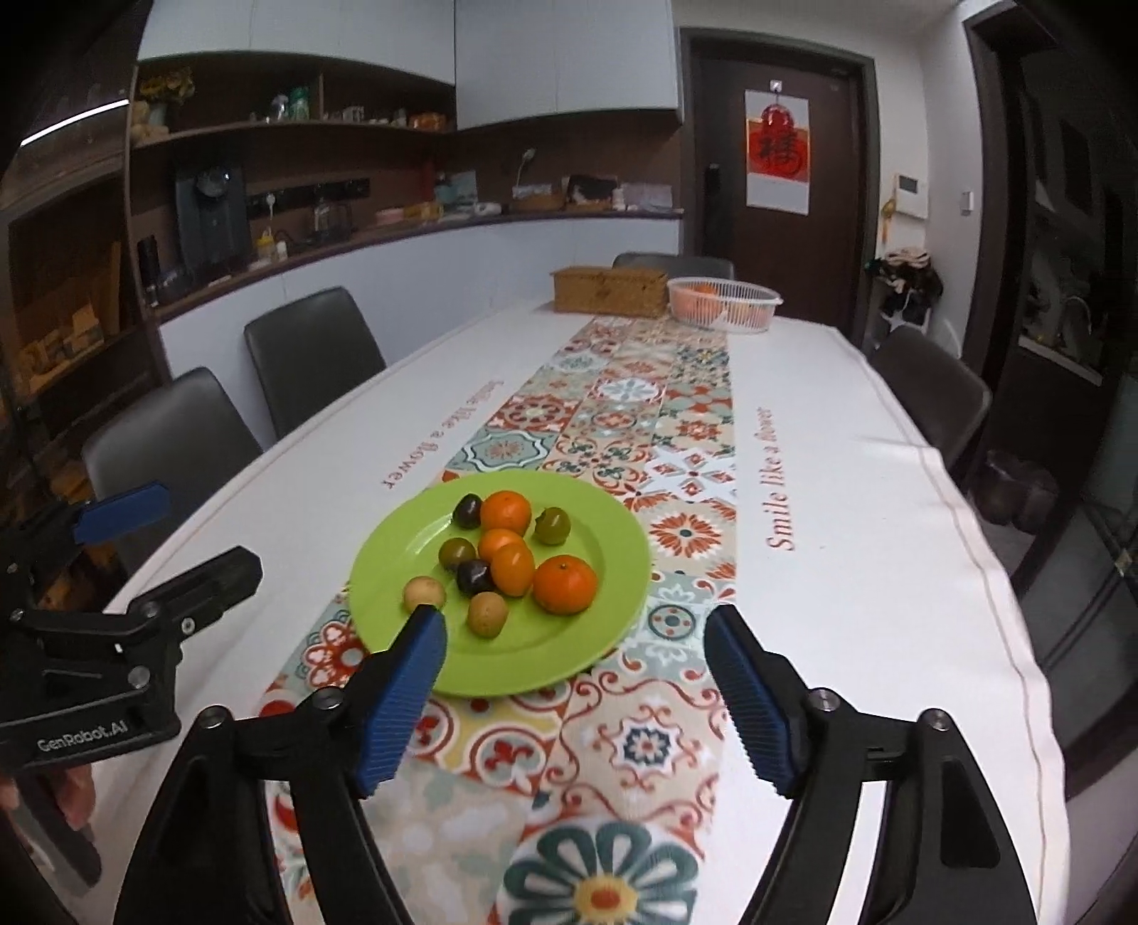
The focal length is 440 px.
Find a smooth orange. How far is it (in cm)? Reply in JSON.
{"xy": [511, 566], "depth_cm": 28.1}
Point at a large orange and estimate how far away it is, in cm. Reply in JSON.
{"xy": [562, 579], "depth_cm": 27.1}
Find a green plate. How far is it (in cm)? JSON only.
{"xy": [539, 650], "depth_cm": 25.1}
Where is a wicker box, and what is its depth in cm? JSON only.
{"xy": [594, 290], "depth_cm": 92.6}
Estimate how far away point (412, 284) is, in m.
1.392
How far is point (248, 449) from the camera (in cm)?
72.6
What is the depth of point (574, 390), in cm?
59.5
